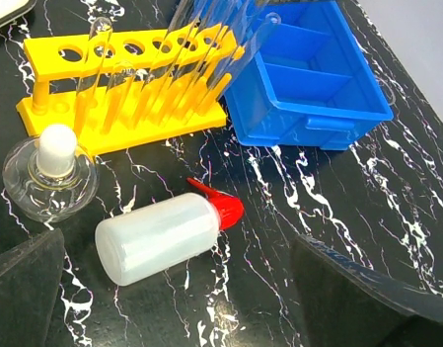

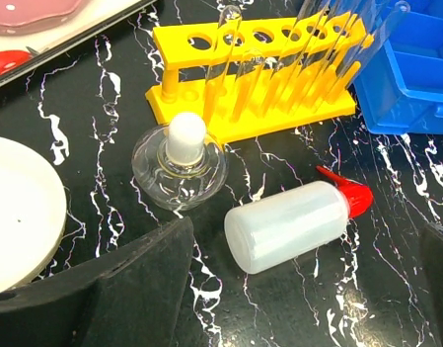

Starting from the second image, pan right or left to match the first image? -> Right.
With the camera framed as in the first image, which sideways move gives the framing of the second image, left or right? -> Left.
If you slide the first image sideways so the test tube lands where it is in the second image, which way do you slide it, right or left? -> Right.
